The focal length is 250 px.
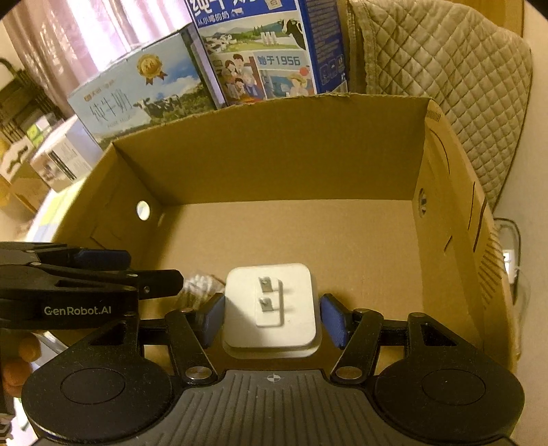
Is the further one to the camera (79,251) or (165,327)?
(79,251)

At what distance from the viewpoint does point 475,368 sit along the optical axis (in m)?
0.047

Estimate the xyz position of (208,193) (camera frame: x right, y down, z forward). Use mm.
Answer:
(-80, -54, 307)

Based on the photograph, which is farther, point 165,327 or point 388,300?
point 388,300

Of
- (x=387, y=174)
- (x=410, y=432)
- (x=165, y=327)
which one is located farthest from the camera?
(x=387, y=174)

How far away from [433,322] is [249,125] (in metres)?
0.204

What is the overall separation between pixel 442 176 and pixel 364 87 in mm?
319

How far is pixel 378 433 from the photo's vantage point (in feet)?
0.120

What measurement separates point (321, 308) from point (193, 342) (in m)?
0.077

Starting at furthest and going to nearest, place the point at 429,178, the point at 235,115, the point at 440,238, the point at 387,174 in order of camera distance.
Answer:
1. the point at 387,174
2. the point at 235,115
3. the point at 429,178
4. the point at 440,238

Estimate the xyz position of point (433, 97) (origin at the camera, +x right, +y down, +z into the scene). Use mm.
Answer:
(287, -251, 346)

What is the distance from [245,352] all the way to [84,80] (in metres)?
1.864

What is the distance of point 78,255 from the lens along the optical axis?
171 mm

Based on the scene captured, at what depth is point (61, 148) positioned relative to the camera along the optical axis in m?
0.418

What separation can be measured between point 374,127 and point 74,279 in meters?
0.235

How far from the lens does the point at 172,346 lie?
0.069 meters

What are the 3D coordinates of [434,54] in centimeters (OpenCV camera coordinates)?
(27.5, -31.3, 28.9)

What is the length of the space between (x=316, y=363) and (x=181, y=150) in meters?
0.239

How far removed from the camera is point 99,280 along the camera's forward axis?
11.3 cm

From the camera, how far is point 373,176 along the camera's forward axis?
240 mm

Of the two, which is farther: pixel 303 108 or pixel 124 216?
pixel 124 216

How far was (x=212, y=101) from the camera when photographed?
399 mm

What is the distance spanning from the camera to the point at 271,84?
0.354 meters
